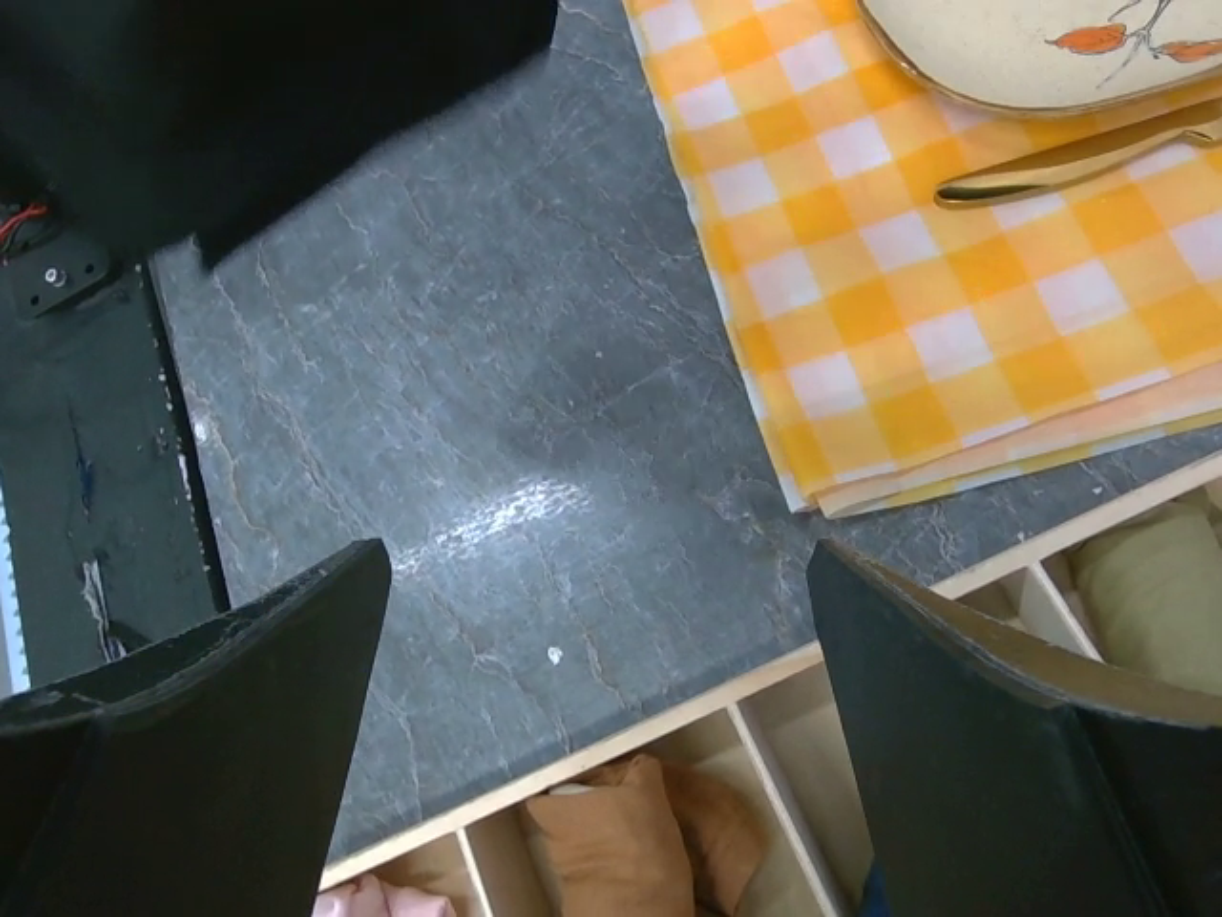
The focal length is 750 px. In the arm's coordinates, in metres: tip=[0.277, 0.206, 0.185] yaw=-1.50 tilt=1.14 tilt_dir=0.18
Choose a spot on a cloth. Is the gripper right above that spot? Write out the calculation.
Cloth: pixel (905, 333)
Going straight down, the gripper lands at: (695, 614)
Error right in the image: about 0.093 m
Error up in the image: about 0.111 m
Image right, in the arm's axes = (cos(yaw), sin(yaw)) = (cos(-1.50), sin(-1.50)) = (0.071, -0.997)
Image up, in the arm's axes = (-sin(yaw), cos(yaw)) = (0.997, 0.071)
Move = error right * image right + error up * image up = 0.093 * (0.071, -0.997) + 0.111 * (0.997, 0.071) = (0.117, -0.085) m
Target = tip + move = (0.277, 0.206) + (0.117, -0.085) = (0.394, 0.121) m
Length of the move = sqrt(0.117^2 + (-0.085)^2) = 0.145 m
Lined up (within 0.02 m)? 0.145 >= 0.02, so no
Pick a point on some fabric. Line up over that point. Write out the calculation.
Fabric: pixel (1148, 577)
Going straight down, the gripper lands at: (695, 614)
Error right in the image: about 0.153 m
Error up in the image: about 0.006 m
Image right, in the arm's axes = (cos(yaw), sin(yaw)) = (cos(-1.50), sin(-1.50)) = (0.071, -0.997)
Image up, in the arm's axes = (-sin(yaw), cos(yaw)) = (0.997, 0.071)
Move = error right * image right + error up * image up = 0.153 * (0.071, -0.997) + 0.006 * (0.997, 0.071) = (0.017, -0.152) m
Target = tip + move = (0.277, 0.206) + (0.017, -0.152) = (0.294, 0.054) m
Length of the move = sqrt(0.017^2 + (-0.152)^2) = 0.153 m
Lined up to begin with (within 0.02 m)? 0.153 >= 0.02, so no
